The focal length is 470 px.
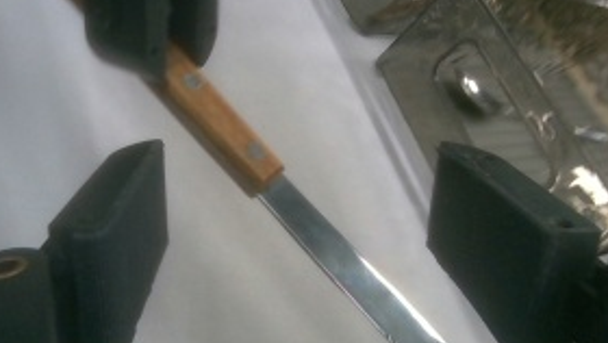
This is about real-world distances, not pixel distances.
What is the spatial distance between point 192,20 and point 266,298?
0.11 metres

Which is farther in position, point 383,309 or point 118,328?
point 383,309

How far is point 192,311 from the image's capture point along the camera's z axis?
6.51 inches

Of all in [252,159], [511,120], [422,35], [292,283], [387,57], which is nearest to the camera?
[252,159]

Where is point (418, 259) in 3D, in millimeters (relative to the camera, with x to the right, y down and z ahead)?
(54, 42, 238)

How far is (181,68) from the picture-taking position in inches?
5.20

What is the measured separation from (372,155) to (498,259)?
0.576ft

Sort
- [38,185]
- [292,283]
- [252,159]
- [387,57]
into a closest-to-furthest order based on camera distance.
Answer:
[252,159] < [38,185] < [292,283] < [387,57]

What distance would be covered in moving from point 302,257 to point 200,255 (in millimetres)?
46

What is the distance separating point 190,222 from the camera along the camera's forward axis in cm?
18.1

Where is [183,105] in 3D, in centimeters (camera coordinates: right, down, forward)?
(-3.4, -1.9, 13.0)

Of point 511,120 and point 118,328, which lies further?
point 511,120

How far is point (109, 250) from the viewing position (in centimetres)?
6.5

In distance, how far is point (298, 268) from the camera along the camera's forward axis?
0.20 m

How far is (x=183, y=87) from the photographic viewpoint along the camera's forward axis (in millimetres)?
130

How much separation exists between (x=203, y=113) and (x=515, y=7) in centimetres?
25.6

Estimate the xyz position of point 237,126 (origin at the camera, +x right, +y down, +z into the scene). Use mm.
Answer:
(-19, -13, 134)

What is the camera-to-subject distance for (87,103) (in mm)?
180

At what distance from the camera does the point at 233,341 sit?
0.554 ft

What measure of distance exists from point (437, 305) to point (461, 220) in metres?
0.15

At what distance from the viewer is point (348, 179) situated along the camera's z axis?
0.24 meters

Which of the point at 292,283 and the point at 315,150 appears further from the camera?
the point at 315,150

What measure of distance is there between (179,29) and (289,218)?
65 millimetres
